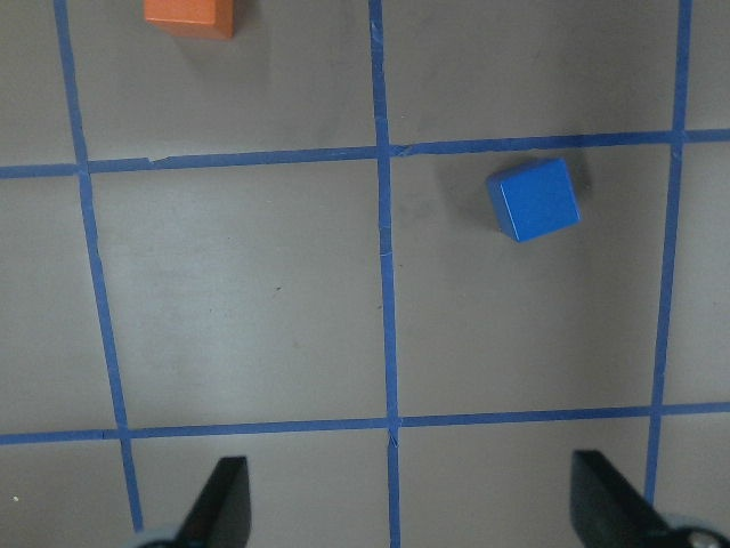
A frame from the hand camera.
**Tell me the distance from the viewpoint to the point at (546, 452). Use inches. Digits only.**
19.1

**the point at (599, 176) further than 40 inches from cam
(yes/no)**
No

**distance camera the point at (713, 56)
Use inches. Digits only.**
16.2

**depth from camera for the point at (130, 179)
Use inches. Digits only.**
17.1

**Give me the range from the camera to the point at (269, 378). Use inches. Digits only.**
18.5

**What distance is the point at (45, 217) from the camera at? Use inches. Digits only.**
17.3

**How far into the scene is the point at (438, 139), counting from the camera? Use inches. Digits only.**
16.8

**If I drew a straight line from the point at (438, 139) to the point at (713, 56), how long would it be? Use inches. Digits only.**
8.8

